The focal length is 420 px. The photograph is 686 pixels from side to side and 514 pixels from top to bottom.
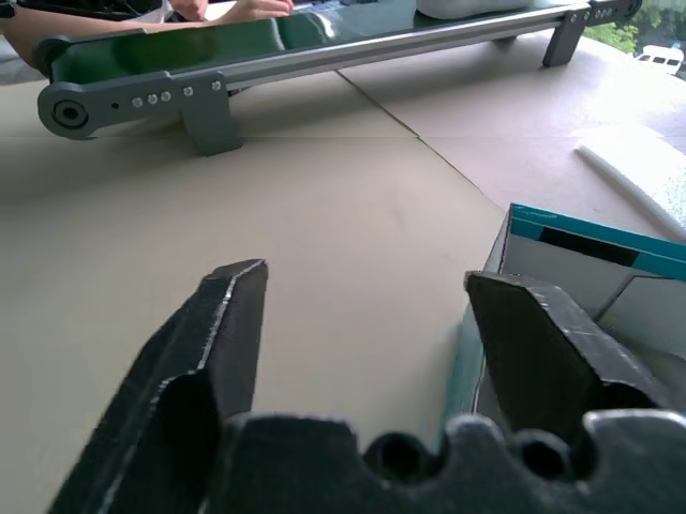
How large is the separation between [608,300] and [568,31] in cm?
41.9

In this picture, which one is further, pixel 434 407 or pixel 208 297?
pixel 434 407

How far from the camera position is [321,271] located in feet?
0.923

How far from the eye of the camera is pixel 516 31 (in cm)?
44.3

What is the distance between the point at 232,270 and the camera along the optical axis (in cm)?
8.7

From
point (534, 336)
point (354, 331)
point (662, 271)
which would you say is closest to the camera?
point (534, 336)

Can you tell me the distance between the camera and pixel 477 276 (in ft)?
0.335

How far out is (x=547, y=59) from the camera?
0.520m

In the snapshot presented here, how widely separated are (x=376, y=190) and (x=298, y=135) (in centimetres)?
10.8

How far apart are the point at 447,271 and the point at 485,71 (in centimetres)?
34.6

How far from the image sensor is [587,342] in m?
0.065

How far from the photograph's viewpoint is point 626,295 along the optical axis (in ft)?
0.637

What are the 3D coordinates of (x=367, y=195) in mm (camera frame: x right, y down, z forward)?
(23, -48, 341)

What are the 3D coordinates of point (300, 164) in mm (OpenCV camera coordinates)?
(-33, -80, 370)

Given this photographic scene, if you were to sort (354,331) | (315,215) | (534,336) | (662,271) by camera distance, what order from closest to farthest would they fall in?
(534,336) → (662,271) → (354,331) → (315,215)

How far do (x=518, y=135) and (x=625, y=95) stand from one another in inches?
6.79

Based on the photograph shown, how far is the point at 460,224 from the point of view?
0.318 meters

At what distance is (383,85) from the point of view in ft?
1.569

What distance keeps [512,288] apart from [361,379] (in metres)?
0.154

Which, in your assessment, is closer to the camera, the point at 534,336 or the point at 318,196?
the point at 534,336

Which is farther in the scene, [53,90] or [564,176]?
[564,176]

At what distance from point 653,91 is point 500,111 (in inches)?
7.85

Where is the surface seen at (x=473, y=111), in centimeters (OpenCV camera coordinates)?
(14.1, -15.0, 44.2)
